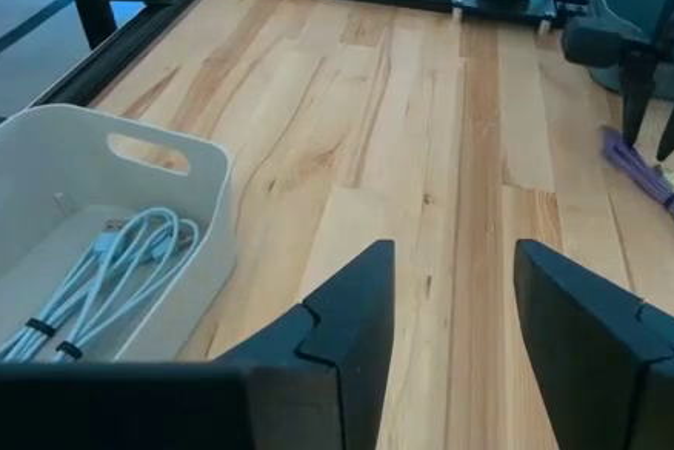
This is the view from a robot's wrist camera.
### left or right of the gripper, the white bin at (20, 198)?
Left.

### In the direction the gripper is pointing, how far off is the white bin? No need to be exact.
18 cm.

